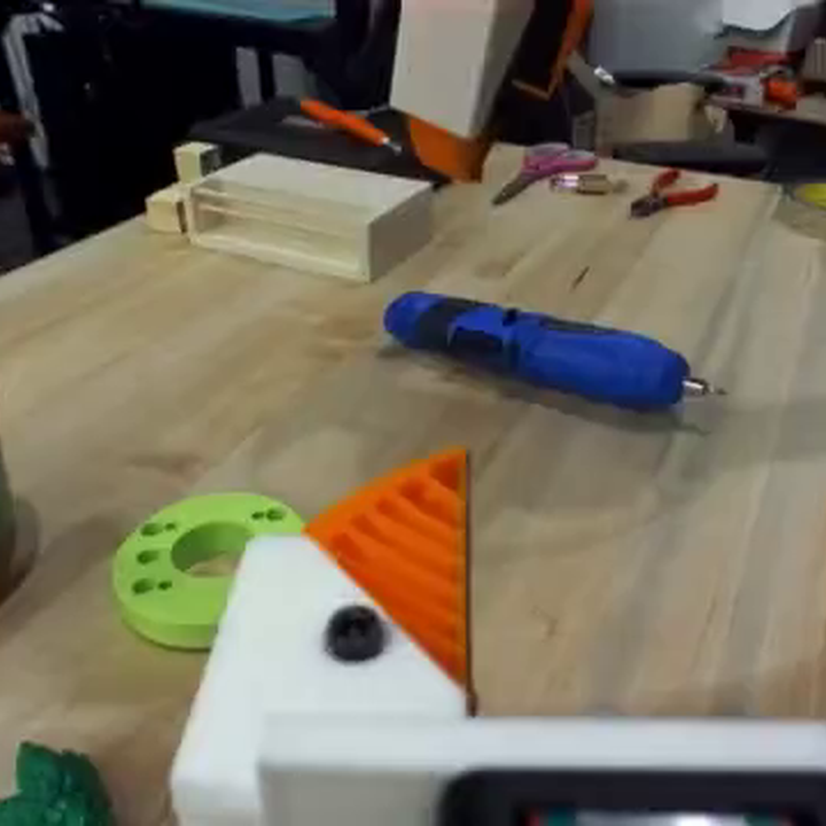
the pale wooden box located at (324, 219) camera depth:
68.6 cm
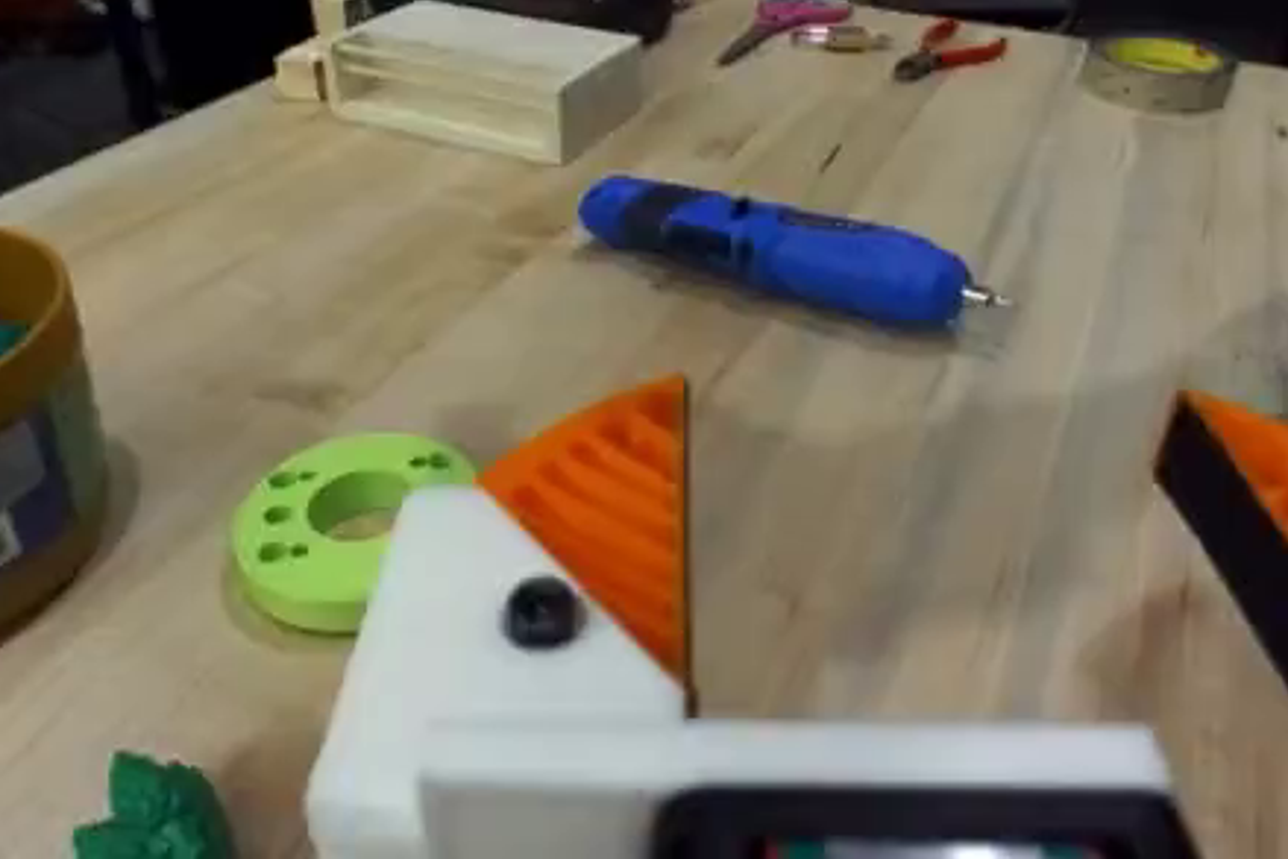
the blue screwdriver located at (869, 271) camera depth:
50.4 cm
